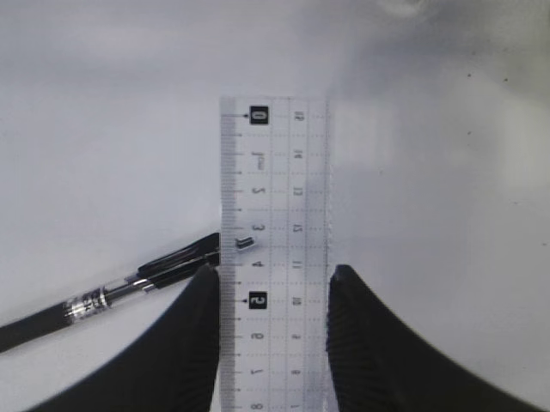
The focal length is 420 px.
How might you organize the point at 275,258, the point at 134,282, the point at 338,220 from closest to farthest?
the point at 275,258
the point at 134,282
the point at 338,220

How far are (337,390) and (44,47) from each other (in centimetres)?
22.4

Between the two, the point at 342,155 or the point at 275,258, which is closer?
the point at 275,258

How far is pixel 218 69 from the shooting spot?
9.11 inches

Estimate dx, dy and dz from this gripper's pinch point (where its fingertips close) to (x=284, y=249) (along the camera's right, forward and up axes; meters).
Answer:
(0.003, 0.004, 0.008)

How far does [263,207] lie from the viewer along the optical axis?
0.405ft

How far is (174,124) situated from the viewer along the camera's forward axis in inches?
8.90

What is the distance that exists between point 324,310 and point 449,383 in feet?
0.207

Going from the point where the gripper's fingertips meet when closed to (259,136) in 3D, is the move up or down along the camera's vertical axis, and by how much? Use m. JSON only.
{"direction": "up", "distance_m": 0.041}

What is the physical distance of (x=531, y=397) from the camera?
0.724 feet

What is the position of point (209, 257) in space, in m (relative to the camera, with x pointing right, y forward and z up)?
(-0.033, 0.208, -0.034)

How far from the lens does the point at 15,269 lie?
21.2cm

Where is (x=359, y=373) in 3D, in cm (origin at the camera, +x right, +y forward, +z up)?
(1.6, 8.3, -3.6)

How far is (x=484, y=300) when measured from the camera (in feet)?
0.741

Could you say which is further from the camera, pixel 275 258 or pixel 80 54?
pixel 80 54

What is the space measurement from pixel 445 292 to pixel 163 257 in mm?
148

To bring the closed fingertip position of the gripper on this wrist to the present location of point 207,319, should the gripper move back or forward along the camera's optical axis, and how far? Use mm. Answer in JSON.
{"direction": "back", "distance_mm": 30}

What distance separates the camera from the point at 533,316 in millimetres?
226

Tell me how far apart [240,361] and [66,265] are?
0.130 m

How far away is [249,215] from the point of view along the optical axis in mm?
123

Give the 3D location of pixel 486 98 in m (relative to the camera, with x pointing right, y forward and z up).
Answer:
(0.118, 0.239, 0.051)

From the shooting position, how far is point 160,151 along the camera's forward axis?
22.3 centimetres

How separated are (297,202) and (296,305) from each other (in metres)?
0.031

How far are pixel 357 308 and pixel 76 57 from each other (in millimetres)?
208

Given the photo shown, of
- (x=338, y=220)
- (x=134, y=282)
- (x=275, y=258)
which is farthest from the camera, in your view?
(x=338, y=220)

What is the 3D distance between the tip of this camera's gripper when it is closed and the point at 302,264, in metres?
0.010

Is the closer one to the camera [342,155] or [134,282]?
[134,282]
